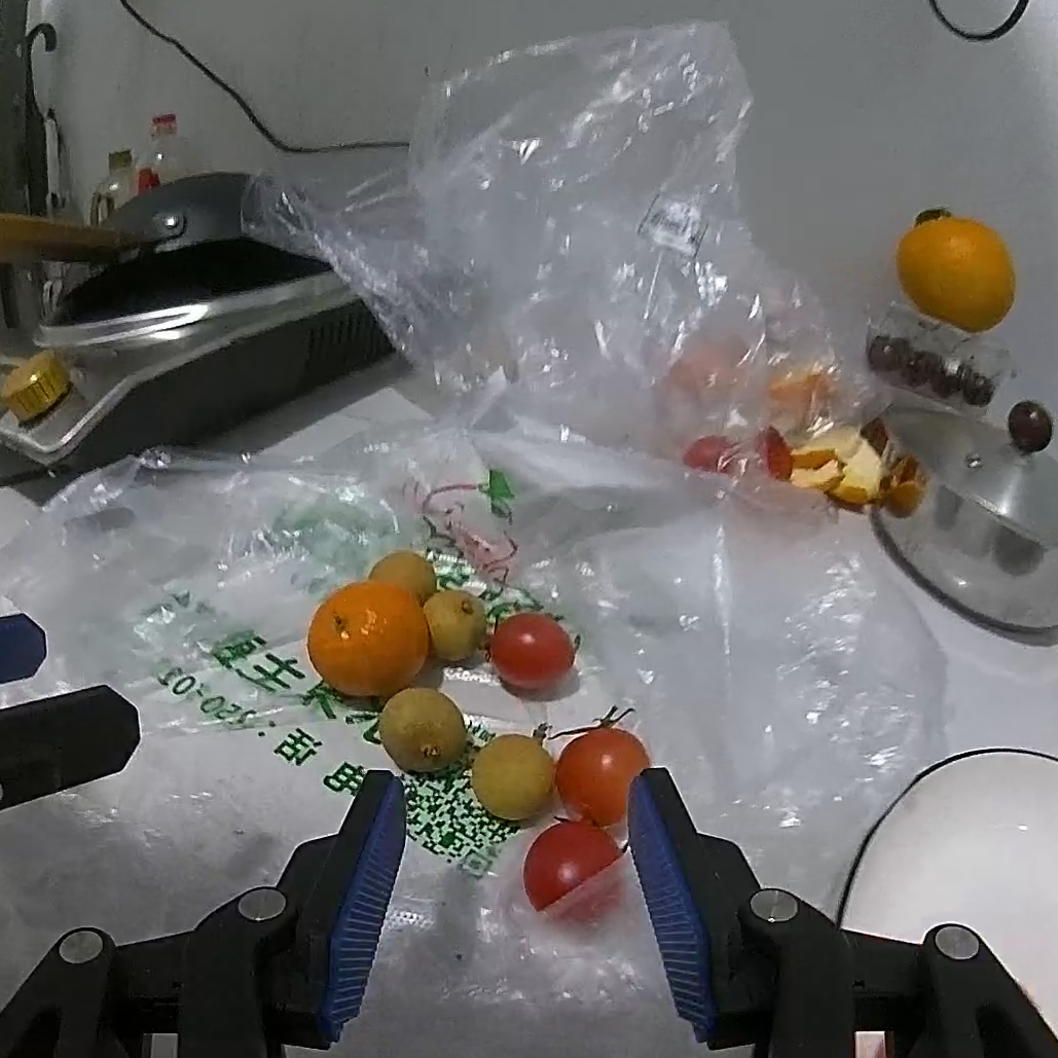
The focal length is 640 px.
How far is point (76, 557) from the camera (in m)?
0.22
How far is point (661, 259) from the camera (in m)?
0.29
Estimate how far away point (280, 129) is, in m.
0.54
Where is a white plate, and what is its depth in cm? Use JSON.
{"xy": [1019, 847], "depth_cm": 15.8}
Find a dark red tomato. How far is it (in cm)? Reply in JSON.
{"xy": [568, 852], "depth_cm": 15.1}
